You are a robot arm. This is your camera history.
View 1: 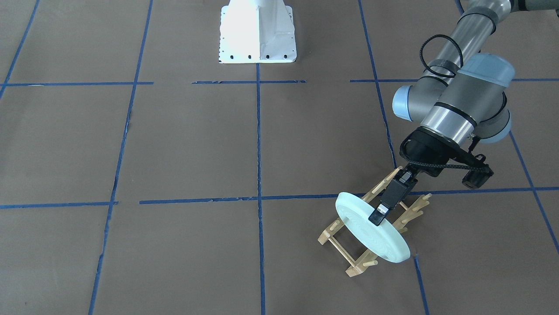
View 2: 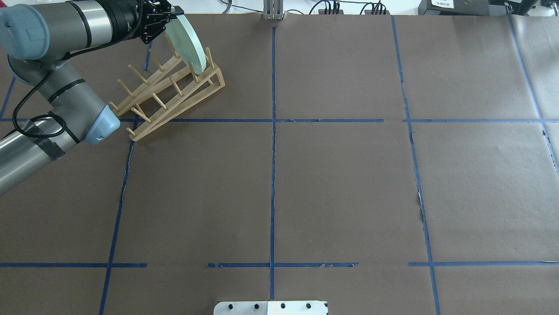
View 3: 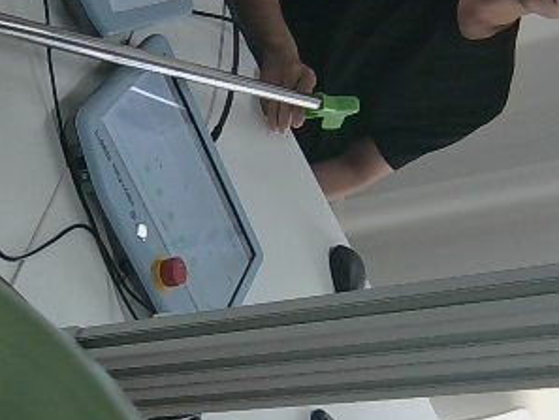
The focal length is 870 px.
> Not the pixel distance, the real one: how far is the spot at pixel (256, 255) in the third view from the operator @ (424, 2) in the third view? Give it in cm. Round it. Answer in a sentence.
The actual distance between the spot at pixel (256, 255) in the third view and the operator @ (424, 2) in the third view is close to 66cm.
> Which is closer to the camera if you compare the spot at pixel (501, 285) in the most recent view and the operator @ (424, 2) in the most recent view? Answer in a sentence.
Between the spot at pixel (501, 285) in the most recent view and the operator @ (424, 2) in the most recent view, the one that comes first in depth is the spot at pixel (501, 285) in the most recent view.
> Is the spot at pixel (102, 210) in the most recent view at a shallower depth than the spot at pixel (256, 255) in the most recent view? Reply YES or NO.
YES
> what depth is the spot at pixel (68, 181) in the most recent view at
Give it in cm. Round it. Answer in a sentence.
The estimated depth of the spot at pixel (68, 181) in the most recent view from the camera is 79cm.
